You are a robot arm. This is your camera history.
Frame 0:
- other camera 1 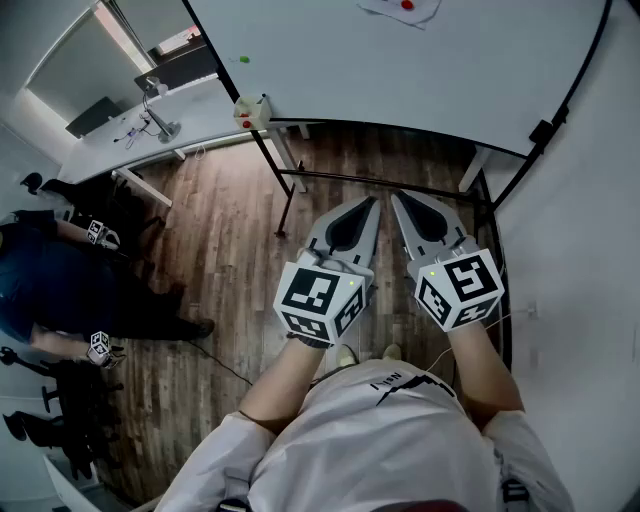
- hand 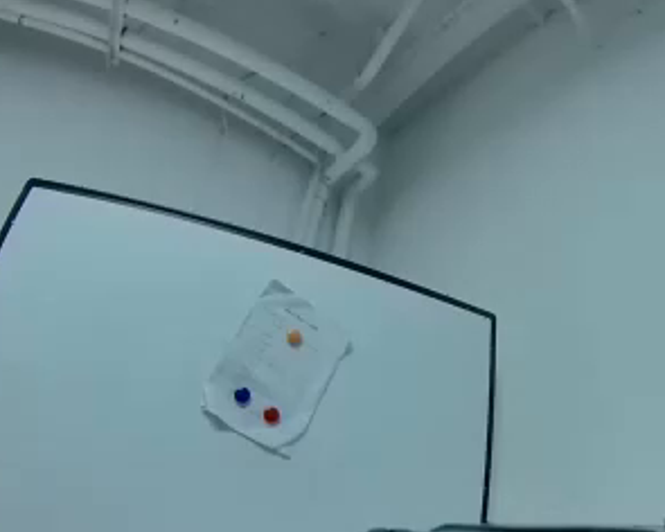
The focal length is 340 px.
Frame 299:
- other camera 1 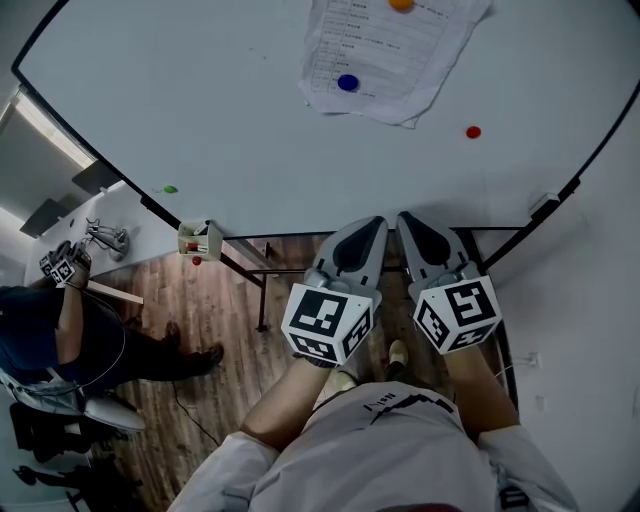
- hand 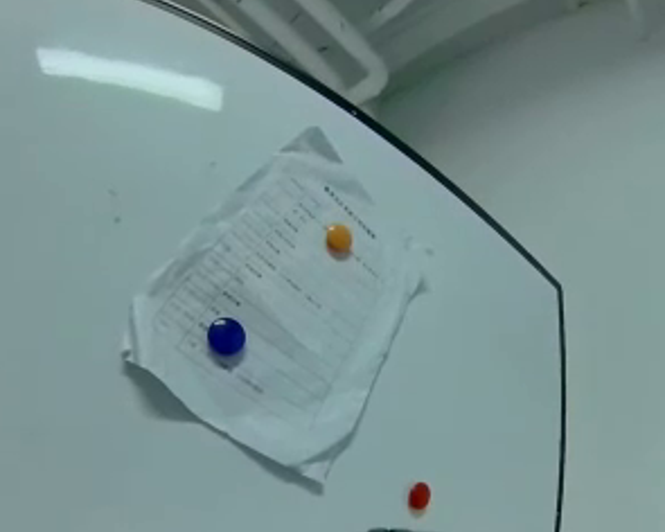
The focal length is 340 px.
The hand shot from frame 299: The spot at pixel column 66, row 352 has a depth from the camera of 204 mm.
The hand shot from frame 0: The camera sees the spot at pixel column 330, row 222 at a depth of 2011 mm.
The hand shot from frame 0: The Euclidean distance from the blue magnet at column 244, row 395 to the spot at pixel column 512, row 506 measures 854 mm.
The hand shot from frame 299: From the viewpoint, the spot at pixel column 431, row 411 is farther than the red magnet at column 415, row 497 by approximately 58 mm.
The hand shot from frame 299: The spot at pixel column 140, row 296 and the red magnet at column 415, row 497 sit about 315 mm from each other.
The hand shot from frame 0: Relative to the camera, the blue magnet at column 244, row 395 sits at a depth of 605 mm.
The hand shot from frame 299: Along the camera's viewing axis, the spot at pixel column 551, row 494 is 415 mm out.
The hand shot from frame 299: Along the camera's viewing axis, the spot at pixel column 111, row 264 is 243 mm out.
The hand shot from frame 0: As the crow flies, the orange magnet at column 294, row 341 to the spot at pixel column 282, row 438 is 196 mm.
